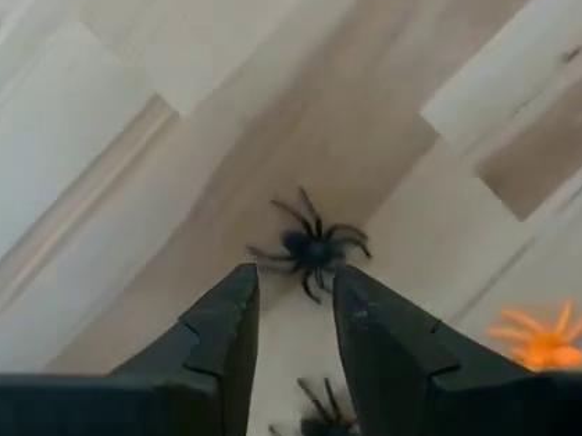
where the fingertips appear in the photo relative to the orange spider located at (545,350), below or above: above
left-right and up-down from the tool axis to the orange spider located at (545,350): 7.3 cm to the right, 2.7 cm down
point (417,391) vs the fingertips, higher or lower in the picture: lower
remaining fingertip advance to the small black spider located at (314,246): 2.1 cm
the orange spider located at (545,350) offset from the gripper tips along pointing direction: 1.1 cm
